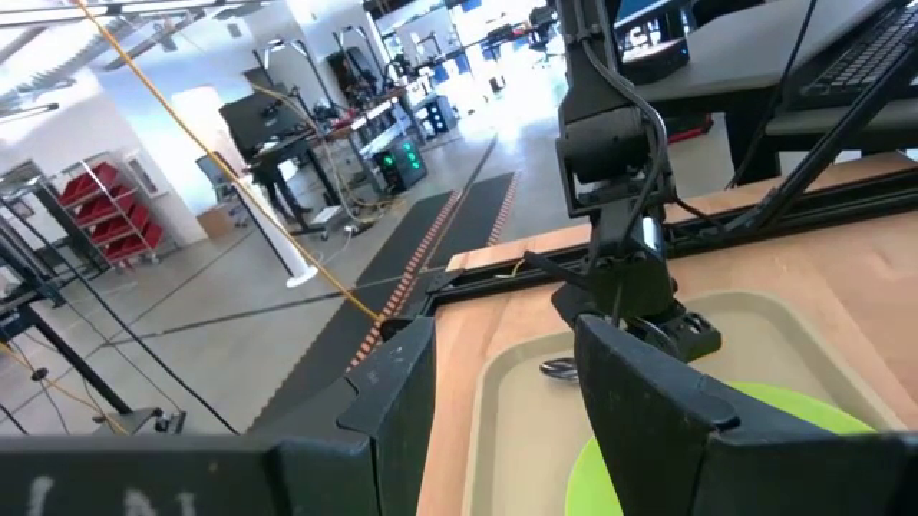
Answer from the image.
### Does reaching the green plate near (588, 485) mean moving the hand left or right?
Right.

### In the left-right direction, how far is the tray near (531, 424) from the fingers? Round it.
Right: 6 centimeters.

### What's the approach distance from the fingertips to the green plate near (588, 485)? Round it.
22 centimeters.

### if the hand moves 70 centimeters straight ahead, does it still fall short of the tray near (531, 424)
Nope.

